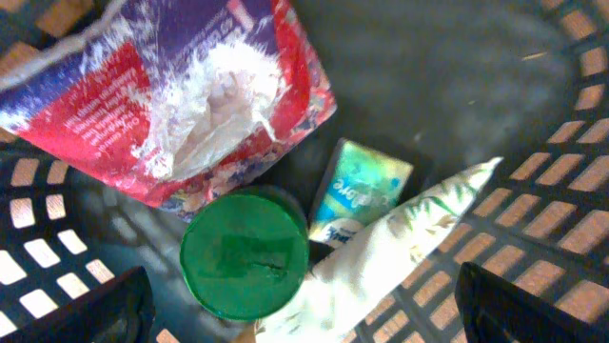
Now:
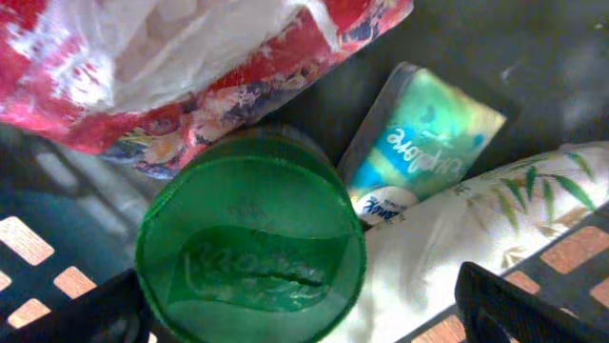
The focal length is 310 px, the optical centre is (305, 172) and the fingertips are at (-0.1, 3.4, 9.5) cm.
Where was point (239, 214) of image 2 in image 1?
[234, 228]
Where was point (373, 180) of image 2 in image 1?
[329, 215]
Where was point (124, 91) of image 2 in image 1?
[176, 169]
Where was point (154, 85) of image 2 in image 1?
[190, 165]
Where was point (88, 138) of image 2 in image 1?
[155, 196]
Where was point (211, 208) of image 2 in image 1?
[220, 225]
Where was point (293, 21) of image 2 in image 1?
[259, 127]
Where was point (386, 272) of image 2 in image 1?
[341, 276]
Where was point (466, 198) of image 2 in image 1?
[386, 219]
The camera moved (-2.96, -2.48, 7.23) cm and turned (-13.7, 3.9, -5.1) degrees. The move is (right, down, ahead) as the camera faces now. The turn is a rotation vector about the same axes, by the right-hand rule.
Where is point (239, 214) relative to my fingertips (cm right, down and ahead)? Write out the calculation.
Match in image 1: (234, 228)
Lens distortion: small
Corrected for the turn = (234, 228) rotated by (13.7, -3.9, 5.1) degrees = (211, 146)
Parallax in y = 146 - 214 = -68 px
Pixels from centre = 146 - 172 = -26 px
Depth = (focal length × move down - pixels from centre × move ahead) / parallax = (310 × (-2.48) - (-26) × 7.23) / (-68) = (-768.8 - (-187.98)) / (-68) = -580.82 / (-68) = 8.5 cm
Right of the camera = (x - centre x) × depth / focal length = (239 - 305) × 8.5 / 310 = -1.8 cm
Down from the camera = (y - centre y) × depth / focal length = (214 - 172) × 8.5 / 310 = 1.2 cm
Offset = (right, down, depth) - fingertips = (-1.8, 1.2, 8.5) - (-0.1, 3.4, 9.5) = (-1.7, -2.2, -1.0) cm
Between the fingers? no
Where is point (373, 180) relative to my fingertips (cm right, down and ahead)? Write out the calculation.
Match in image 1: (329, 215)
Lens distortion: small
Corrected for the turn = (329, 215) rotated by (13.7, -3.9, 5.1) degrees = (307, 142)
Parallax in x = 307 - 373 = -66 px
Pixels from centre = 307 - 305 = 2 px
Depth = (focal length × move right - pixels from centre × move ahead) / parallax = (310 × (-2.96) - 2 × 7.23) / (-66) = (-917.6 - 14.46) / (-66) = -932.06 / (-66) = 14.1 cm
Right of the camera = (x - centre x) × depth / focal length = (373 - 305) × 14.1 / 310 = 3.1 cm
Down from the camera = (y - centre y) × depth / focal length = (180 - 172) × 14.1 / 310 = 0.4 cm
Offset = (right, down, depth) - fingertips = (3.1, 0.4, 14.1) - (-0.1, 3.4, 9.5) = (3.2, -3.0, 4.6) cm
Between the fingers? no
